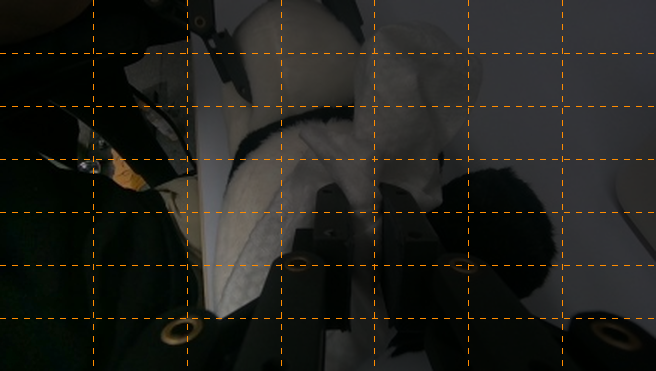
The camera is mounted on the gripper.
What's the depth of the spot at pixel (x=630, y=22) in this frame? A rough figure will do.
294mm.
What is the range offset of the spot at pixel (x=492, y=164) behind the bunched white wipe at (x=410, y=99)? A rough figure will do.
165mm.
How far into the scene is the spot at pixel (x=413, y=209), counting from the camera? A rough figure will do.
86mm.
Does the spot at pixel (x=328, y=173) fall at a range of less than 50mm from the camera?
No.
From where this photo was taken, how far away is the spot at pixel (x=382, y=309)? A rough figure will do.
94mm.
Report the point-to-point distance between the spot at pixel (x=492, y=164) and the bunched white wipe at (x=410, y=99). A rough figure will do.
196mm.
